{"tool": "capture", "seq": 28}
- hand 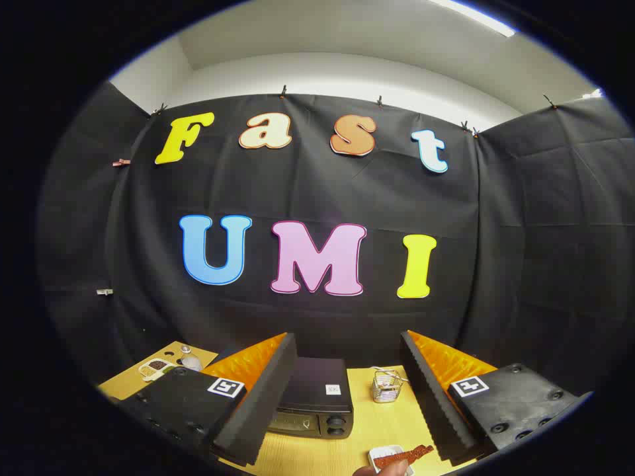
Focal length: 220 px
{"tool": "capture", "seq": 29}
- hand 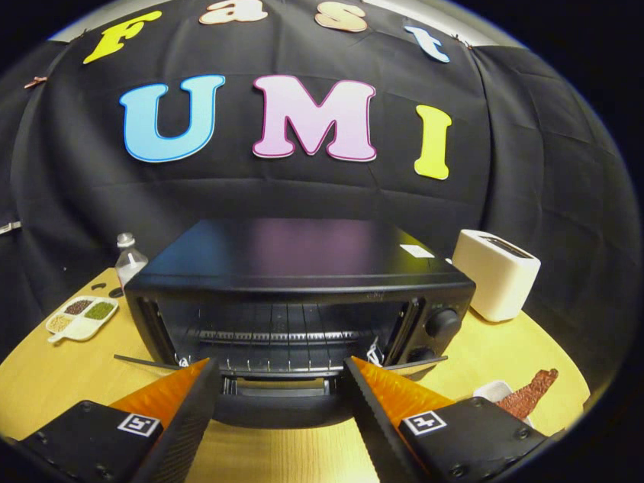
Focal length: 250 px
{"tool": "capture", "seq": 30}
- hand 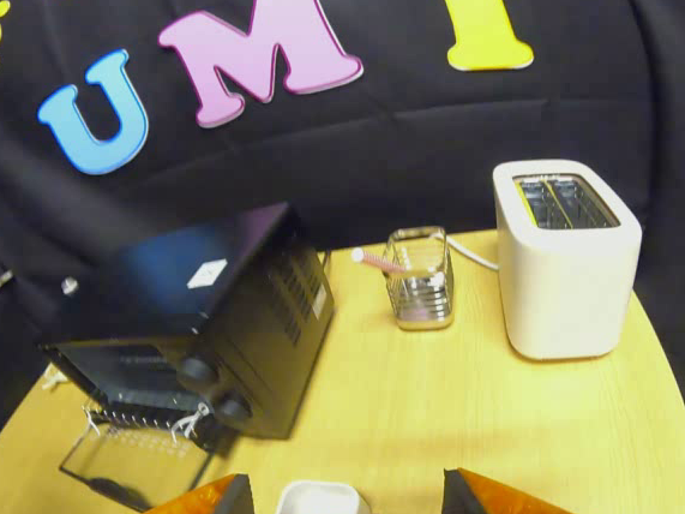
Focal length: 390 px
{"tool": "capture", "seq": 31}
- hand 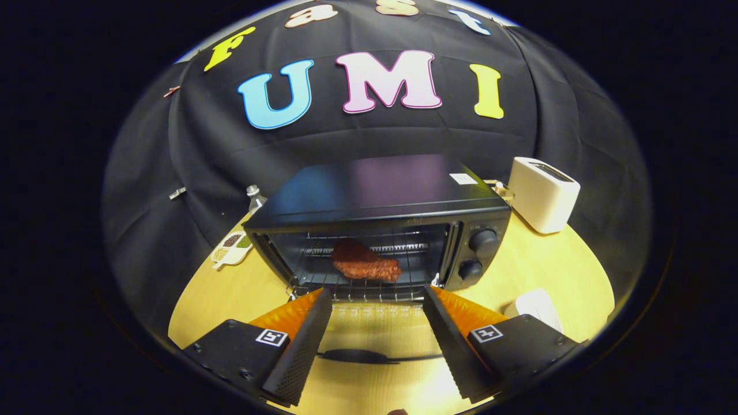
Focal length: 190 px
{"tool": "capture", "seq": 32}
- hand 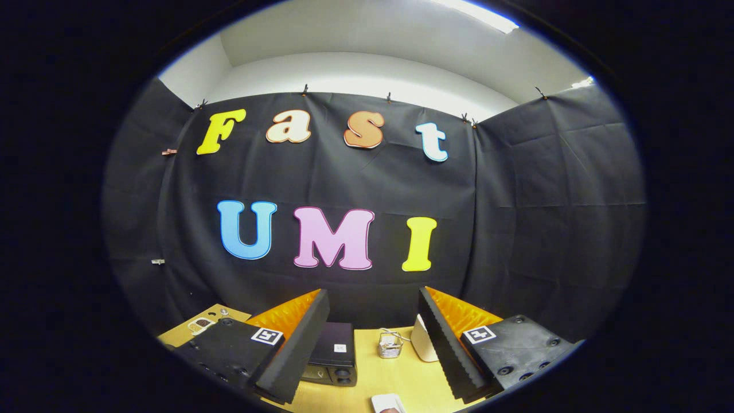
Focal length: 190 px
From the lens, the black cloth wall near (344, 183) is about eighty-seven centimetres away.
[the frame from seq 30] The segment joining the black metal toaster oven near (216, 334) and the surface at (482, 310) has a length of thirty centimetres.
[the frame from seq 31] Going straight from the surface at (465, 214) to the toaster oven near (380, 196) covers ten centimetres.
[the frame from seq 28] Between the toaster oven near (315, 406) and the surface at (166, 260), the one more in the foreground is the toaster oven near (315, 406).
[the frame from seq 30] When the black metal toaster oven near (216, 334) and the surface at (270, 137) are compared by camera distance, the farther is the surface at (270, 137).
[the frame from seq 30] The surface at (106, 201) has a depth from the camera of eighty-eight centimetres.
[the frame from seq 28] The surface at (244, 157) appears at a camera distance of eighty-five centimetres.
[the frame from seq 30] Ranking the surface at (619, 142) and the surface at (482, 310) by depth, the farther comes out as the surface at (619, 142).
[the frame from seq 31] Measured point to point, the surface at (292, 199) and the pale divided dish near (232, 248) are thirty-six centimetres apart.
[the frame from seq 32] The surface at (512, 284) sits sixty-eight centimetres from the camera.
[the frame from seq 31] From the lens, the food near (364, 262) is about twenty-five centimetres away.
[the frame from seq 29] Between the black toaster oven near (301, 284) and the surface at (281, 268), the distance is three centimetres.
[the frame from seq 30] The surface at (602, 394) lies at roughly twenty-eight centimetres from the camera.
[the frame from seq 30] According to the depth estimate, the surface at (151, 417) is forty centimetres from the camera.
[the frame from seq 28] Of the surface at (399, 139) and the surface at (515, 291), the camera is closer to the surface at (515, 291).
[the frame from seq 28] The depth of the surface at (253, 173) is eighty-four centimetres.
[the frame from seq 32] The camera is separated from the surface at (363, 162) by ninety centimetres.
